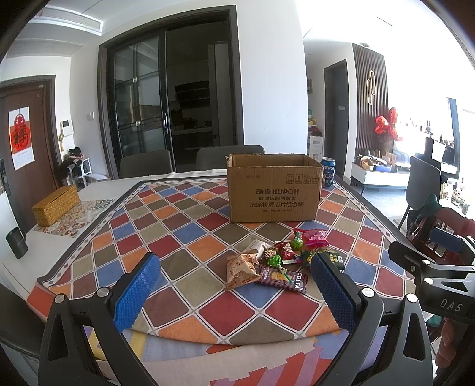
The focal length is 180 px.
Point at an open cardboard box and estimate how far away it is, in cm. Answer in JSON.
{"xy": [274, 190], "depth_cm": 41.9}
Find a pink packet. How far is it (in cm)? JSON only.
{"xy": [315, 237], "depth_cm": 35.7}
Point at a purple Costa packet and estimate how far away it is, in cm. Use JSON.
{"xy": [283, 279], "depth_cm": 29.0}
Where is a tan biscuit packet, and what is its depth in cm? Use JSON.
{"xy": [240, 268], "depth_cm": 29.0}
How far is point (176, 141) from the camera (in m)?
3.451
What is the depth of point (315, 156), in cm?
355.1
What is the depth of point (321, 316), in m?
0.217
